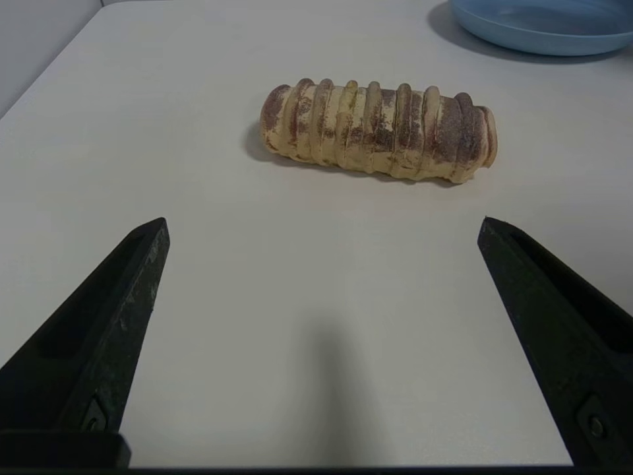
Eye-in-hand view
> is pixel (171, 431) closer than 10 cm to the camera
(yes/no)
No.
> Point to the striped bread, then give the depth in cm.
(378, 130), 25.0 cm
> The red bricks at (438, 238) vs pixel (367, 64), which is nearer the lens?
Red bricks not visible.
